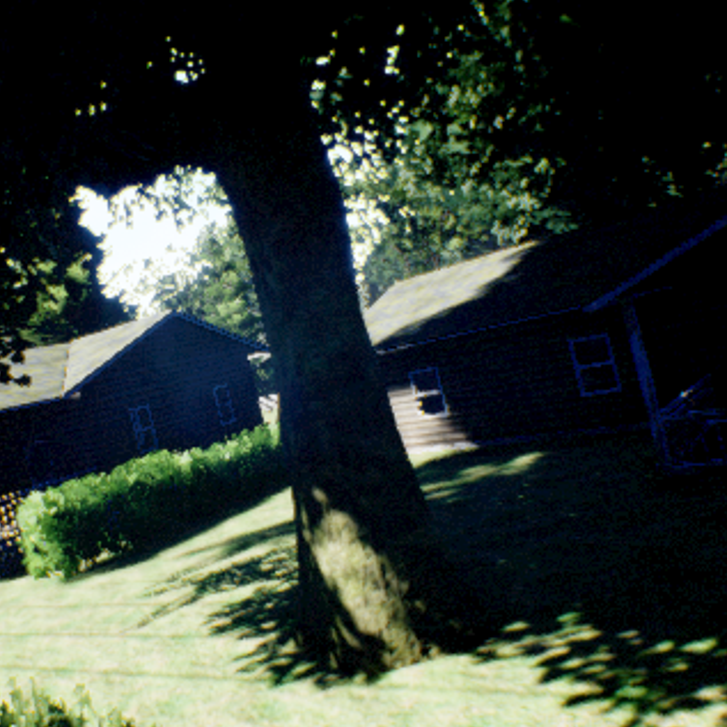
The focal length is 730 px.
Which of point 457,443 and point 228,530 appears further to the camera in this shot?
point 457,443

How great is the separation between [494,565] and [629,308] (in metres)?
6.19

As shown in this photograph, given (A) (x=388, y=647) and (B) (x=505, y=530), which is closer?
(A) (x=388, y=647)

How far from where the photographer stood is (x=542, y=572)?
11602 mm

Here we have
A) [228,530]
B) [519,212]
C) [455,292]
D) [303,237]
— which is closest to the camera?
[303,237]

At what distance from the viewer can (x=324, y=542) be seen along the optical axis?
30.5 feet

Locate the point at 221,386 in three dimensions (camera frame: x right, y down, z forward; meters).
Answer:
(-5.81, 0.94, 29.05)

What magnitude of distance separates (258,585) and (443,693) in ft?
19.4

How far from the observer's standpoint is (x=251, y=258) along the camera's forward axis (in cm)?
978

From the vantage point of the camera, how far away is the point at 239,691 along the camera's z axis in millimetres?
9165

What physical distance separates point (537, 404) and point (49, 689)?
15654mm

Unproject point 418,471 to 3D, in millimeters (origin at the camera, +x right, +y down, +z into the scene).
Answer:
(1407, 3076, 21504)

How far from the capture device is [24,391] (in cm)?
2054

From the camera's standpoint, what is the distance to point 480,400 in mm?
23078

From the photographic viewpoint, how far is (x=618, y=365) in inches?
822

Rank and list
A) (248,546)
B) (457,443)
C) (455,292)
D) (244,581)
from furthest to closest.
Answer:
(455,292) > (457,443) > (248,546) > (244,581)

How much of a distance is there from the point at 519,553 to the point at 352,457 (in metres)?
4.69

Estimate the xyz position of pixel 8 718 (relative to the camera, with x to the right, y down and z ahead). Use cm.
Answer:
(-350, 352, 667)

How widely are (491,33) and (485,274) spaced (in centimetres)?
1125

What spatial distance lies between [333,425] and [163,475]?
11834mm

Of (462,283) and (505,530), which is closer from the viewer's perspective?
(505,530)

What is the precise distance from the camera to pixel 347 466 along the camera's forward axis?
925cm

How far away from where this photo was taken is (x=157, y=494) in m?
19.2
